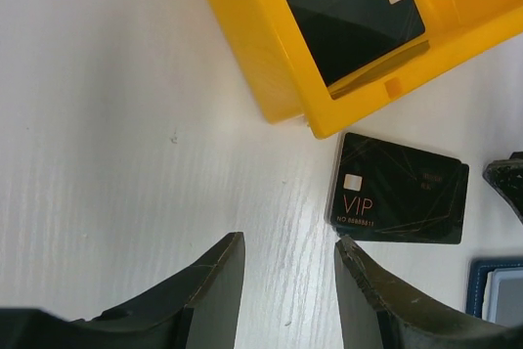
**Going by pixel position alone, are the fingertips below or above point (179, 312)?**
above

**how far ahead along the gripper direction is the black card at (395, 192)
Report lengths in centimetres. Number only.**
7.0

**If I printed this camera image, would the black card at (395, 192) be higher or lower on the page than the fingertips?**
higher

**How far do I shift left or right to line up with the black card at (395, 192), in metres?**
0.065 right

